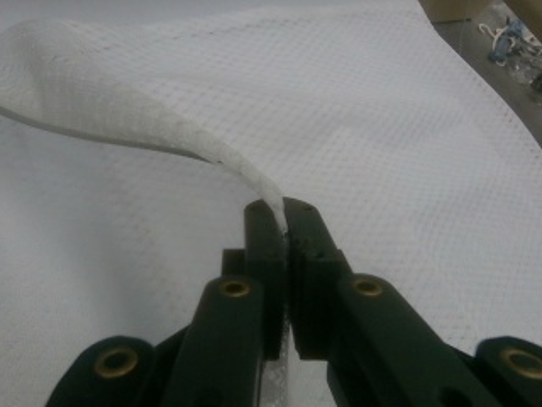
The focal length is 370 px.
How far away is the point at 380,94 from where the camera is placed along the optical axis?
0.30 metres

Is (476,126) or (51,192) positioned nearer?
(51,192)

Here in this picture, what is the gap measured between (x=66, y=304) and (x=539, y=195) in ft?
1.14

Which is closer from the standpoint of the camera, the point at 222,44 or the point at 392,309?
the point at 392,309

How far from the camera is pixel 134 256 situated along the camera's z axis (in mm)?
172

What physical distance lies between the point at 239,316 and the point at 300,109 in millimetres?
209

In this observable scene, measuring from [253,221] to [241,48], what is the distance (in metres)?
0.20

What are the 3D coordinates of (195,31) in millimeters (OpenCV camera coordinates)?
(-54, -123, 259)

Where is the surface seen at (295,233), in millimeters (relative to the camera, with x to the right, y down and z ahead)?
(6, 7, 91)

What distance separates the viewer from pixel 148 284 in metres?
0.17

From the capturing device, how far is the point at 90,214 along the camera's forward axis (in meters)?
0.17

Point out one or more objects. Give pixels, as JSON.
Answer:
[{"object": "mesh", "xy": [393, 128]}]

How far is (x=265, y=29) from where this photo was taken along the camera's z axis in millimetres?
284

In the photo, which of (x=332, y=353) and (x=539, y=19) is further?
(x=539, y=19)

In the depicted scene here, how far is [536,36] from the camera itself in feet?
4.40

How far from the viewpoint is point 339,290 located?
0.07 metres

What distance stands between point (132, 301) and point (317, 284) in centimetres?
11.4

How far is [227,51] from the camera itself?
0.851ft
